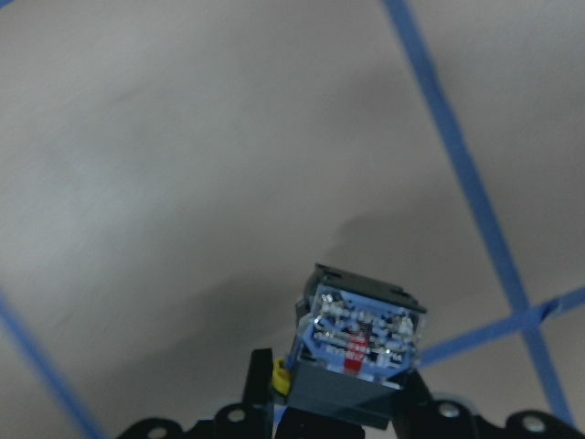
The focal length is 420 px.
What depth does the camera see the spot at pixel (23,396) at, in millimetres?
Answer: About 221 millimetres.
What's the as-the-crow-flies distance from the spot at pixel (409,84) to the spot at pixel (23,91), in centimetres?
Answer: I get 17 centimetres.
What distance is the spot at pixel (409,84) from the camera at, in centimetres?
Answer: 18 centimetres.
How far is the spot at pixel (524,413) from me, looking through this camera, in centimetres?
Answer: The camera is 10 centimetres from the spot at pixel (524,413).
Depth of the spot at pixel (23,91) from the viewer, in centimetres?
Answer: About 18 centimetres.
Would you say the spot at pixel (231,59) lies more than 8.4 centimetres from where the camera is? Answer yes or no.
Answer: Yes.
